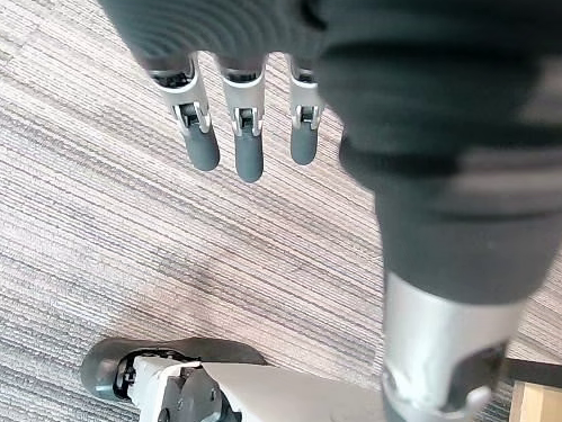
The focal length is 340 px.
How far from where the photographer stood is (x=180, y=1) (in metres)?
0.064

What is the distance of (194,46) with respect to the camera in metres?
0.079

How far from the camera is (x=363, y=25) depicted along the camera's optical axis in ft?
0.160

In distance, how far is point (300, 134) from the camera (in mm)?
169

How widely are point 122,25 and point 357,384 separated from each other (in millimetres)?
438

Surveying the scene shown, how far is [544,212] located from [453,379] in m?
0.036

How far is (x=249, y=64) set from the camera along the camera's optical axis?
106mm

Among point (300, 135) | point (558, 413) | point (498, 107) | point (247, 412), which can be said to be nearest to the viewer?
point (498, 107)

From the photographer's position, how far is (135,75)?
1.327 feet

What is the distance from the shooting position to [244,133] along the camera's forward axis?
0.166m

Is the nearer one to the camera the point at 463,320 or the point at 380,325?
the point at 463,320

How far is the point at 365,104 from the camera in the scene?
52 millimetres

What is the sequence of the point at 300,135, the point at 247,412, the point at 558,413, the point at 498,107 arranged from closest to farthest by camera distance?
the point at 498,107
the point at 247,412
the point at 300,135
the point at 558,413

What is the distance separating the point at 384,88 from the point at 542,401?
1.494 ft

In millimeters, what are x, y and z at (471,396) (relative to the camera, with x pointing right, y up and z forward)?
(37, -36, 66)

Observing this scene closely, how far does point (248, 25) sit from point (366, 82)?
0.097ft

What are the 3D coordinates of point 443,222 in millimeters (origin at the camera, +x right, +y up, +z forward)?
(25, -2, 54)

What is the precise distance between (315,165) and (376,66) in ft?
1.372

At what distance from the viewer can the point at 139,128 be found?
394 millimetres

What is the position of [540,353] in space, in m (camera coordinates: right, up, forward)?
(0.378, -0.209, 0.505)

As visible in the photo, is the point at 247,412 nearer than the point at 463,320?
No

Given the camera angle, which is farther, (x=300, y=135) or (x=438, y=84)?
(x=300, y=135)

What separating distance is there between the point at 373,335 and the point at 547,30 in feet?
1.426
